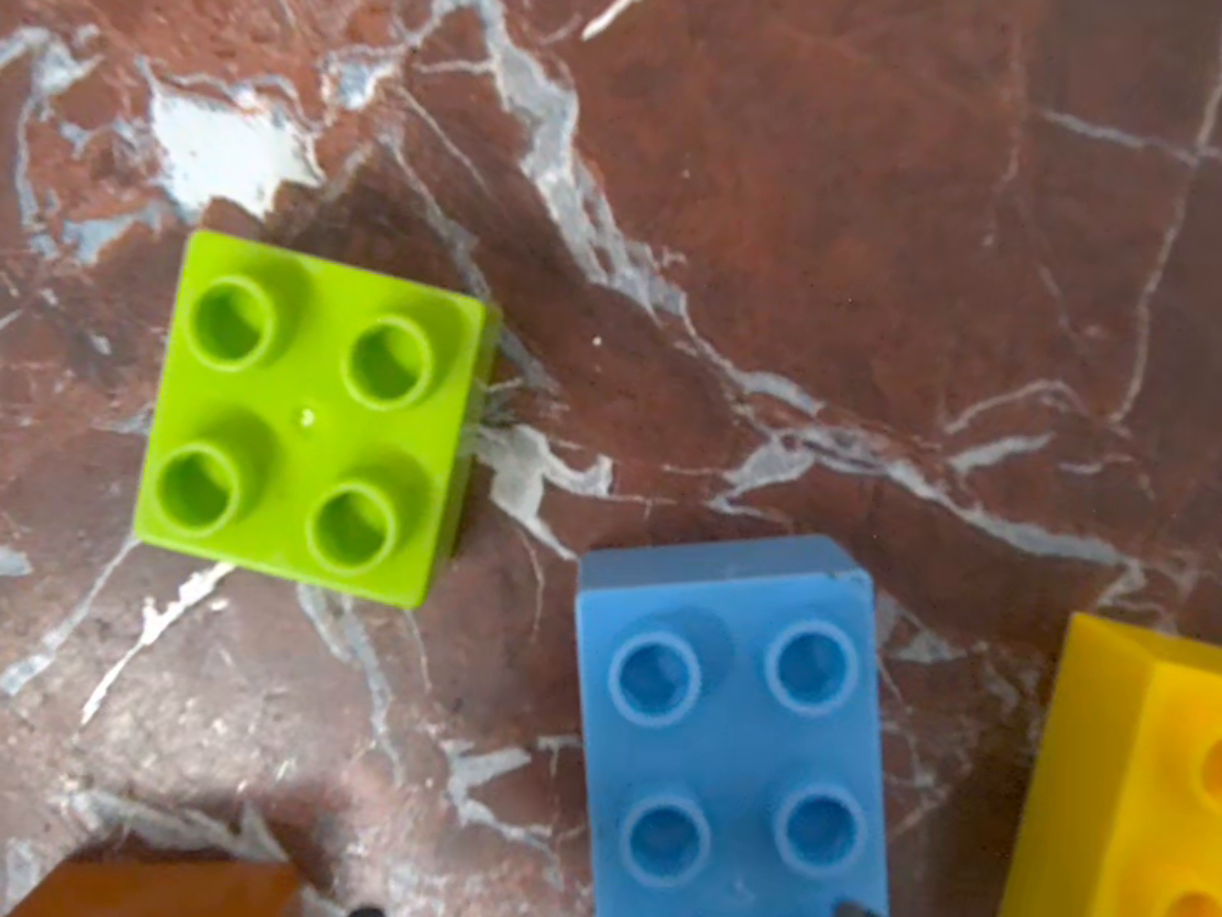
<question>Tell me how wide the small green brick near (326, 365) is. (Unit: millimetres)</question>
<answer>33 millimetres</answer>
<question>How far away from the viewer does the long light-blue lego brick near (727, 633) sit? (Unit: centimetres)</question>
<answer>10.2 centimetres</answer>
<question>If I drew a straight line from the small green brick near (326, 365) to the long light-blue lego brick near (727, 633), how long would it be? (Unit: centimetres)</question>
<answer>5.0 centimetres</answer>
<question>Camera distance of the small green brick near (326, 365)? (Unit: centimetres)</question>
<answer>10.1 centimetres</answer>
